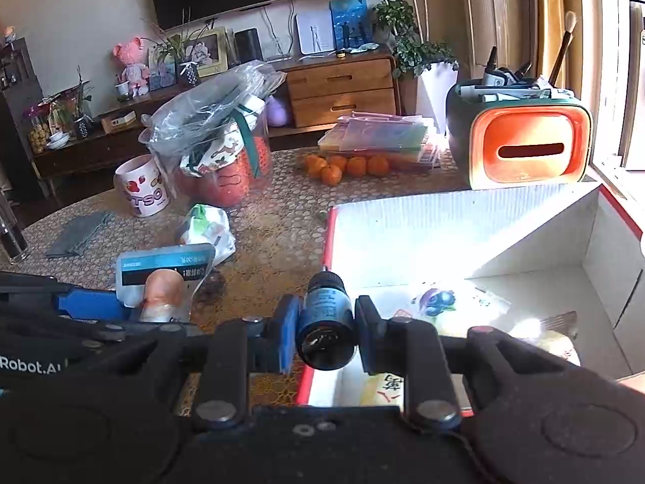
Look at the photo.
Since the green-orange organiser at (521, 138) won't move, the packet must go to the right in the image to meet it.
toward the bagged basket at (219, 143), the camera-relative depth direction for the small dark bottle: farther
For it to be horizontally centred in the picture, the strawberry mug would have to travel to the right.
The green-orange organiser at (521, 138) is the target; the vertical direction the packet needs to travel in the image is up.
